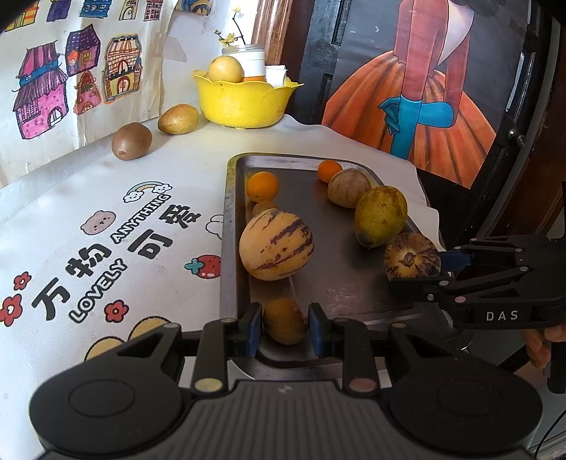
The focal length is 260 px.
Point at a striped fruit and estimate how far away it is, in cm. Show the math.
Pixel: (276, 241)
Opposite edges: (243, 264), (306, 225)
Apparent size = √((306 - 243)² + (264 - 225)²) = 74 px
Actual size ≈ 5.1 cm
Depth = focal length × actual size / apparent size = 260 × 5.1 / 74 = 17.9 cm
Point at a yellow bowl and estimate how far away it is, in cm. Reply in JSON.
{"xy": [246, 104], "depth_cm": 40.2}
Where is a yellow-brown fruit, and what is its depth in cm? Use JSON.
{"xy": [411, 256], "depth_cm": 18.7}
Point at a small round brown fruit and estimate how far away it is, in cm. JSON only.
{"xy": [132, 139], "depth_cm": 29.0}
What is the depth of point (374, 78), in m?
0.64
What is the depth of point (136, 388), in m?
0.05
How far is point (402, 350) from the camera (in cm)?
7.3
